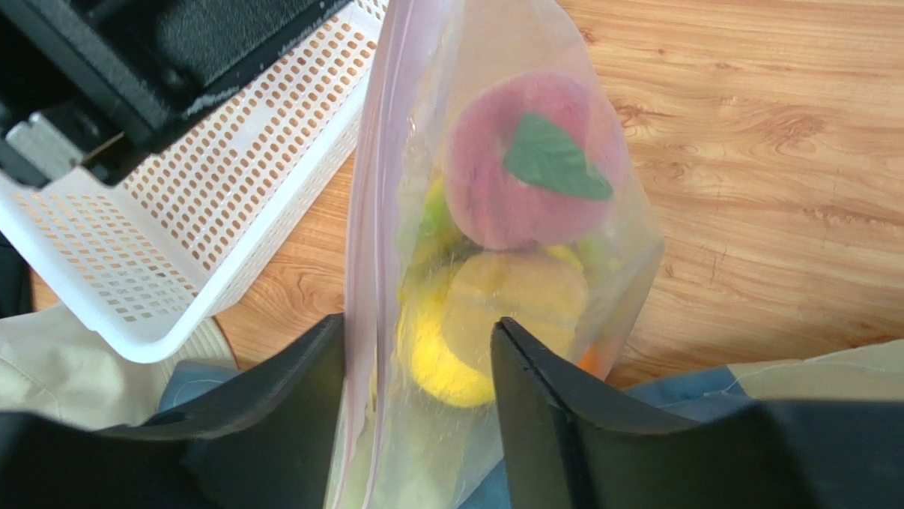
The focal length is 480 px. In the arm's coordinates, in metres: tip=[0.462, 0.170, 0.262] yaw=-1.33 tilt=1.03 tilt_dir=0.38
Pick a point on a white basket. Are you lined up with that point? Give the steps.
White basket: pixel (150, 250)
Going straight down, the gripper lands at: (488, 328)
Gap right in the image ≈ -0.302 m
Gap up in the image ≈ 0.073 m
Image right, in the arm's axes = (cos(yaw), sin(yaw)) = (cos(-1.33), sin(-1.33)) = (0.238, -0.971)
Image up, in the arm's axes = (-sin(yaw), cos(yaw)) = (0.971, 0.238)
Move = gap right × image right + gap up × image up = -0.302 × (0.238, -0.971) + 0.073 × (0.971, 0.238) = (-0.001, 0.311) m
Goal = tip + move = (0.462, 0.170) + (-0.001, 0.311) = (0.461, 0.481) m
Length of the move = √((-0.001)² + 0.311²) = 0.311 m
Lined up (within 0.02 m)? 0.311 ≥ 0.02, so no
